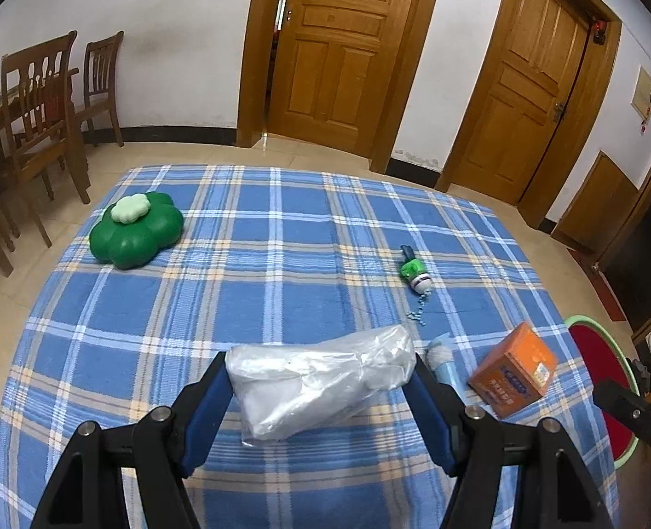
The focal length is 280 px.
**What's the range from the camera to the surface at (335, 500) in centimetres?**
Around 11.5 cm.

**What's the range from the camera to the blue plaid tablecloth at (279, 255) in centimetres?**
Around 24.3 cm.

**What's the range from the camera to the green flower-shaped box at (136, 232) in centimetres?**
Around 19.9 cm.

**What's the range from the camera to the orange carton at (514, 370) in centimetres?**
Around 14.4 cm.

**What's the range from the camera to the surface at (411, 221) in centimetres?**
Around 32.5 cm.

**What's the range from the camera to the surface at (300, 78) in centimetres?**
Around 162.8 cm.

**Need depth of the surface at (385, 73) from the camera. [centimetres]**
The camera is 145.4 cm from the surface at (385, 73).

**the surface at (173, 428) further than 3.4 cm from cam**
yes

